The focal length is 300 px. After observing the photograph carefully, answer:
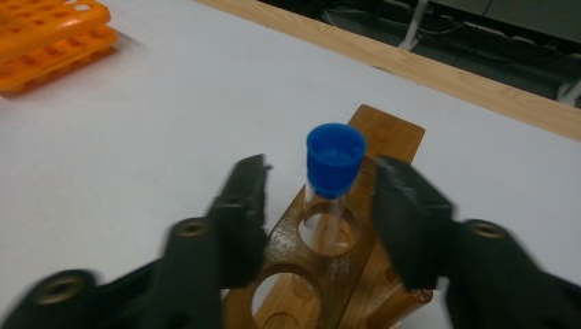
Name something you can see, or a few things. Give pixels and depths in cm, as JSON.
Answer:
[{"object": "capped tube", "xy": [332, 185], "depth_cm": 7.1}]

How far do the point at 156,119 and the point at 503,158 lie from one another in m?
0.30

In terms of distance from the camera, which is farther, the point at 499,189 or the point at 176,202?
the point at 499,189

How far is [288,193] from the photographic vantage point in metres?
0.22

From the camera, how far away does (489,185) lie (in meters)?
0.23

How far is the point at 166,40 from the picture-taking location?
350mm

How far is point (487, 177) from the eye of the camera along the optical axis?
9.43 inches

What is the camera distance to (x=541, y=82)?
1.44 m

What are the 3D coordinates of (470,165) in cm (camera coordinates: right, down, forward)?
(15.1, 0.1, 24.7)

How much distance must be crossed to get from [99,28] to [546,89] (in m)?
1.80

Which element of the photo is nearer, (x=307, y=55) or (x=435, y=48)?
(x=307, y=55)

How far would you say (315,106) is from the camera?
0.29 metres

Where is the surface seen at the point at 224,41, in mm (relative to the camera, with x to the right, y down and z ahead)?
(-78, -146, 354)

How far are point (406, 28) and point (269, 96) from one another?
5.848 feet

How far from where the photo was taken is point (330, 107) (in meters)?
0.29

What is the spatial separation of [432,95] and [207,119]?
0.23 meters

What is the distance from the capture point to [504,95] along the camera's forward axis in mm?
347

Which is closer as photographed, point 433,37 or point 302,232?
point 302,232
